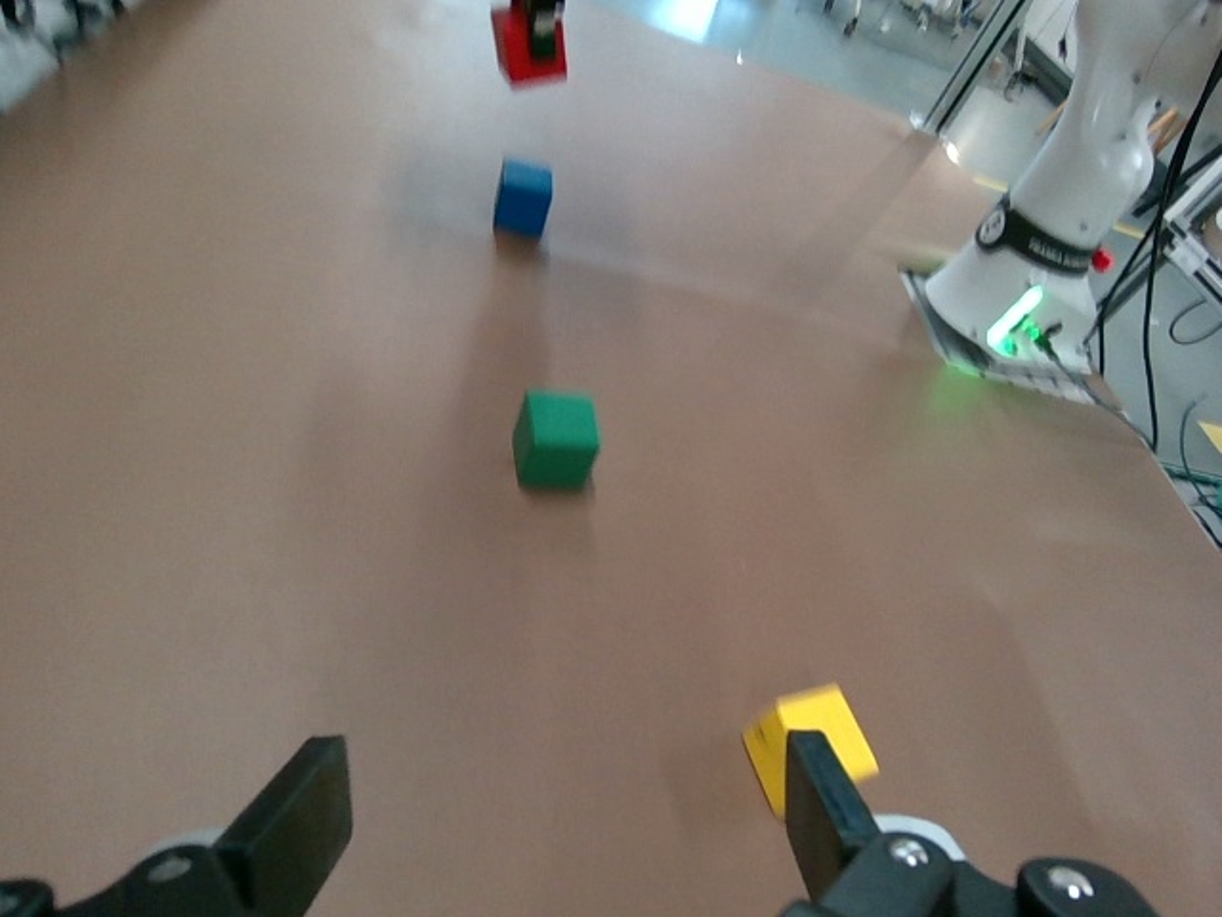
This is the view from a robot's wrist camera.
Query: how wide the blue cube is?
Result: 5.3 centimeters
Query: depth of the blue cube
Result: 71.3 centimeters
